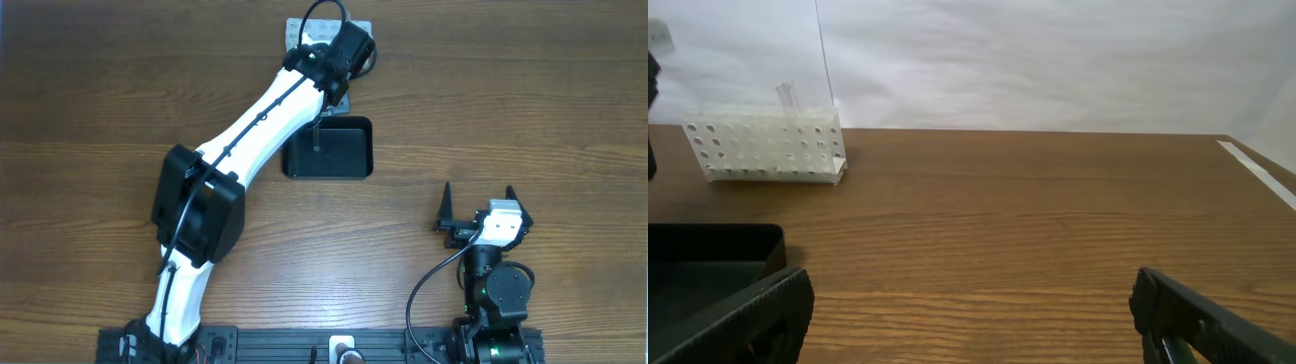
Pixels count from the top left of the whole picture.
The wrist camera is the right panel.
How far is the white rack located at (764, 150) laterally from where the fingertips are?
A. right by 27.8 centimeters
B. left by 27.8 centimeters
B. left by 27.8 centimeters
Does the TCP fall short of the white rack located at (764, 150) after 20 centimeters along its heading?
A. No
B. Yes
B. Yes
